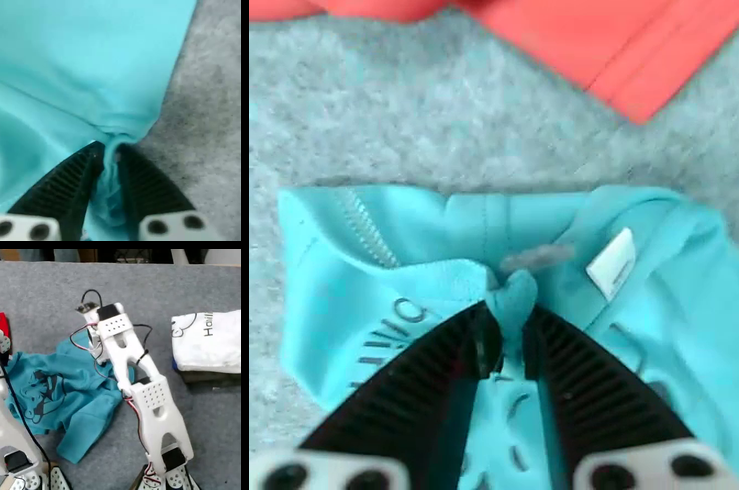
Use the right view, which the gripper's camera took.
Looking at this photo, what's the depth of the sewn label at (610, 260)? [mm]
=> Depth: 144 millimeters.
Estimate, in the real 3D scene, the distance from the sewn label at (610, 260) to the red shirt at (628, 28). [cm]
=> Around 6.3 centimeters, point to point.
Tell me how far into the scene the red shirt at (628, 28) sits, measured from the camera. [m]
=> About 0.131 meters from the camera.
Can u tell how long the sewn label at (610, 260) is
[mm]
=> It's 16 millimeters long.
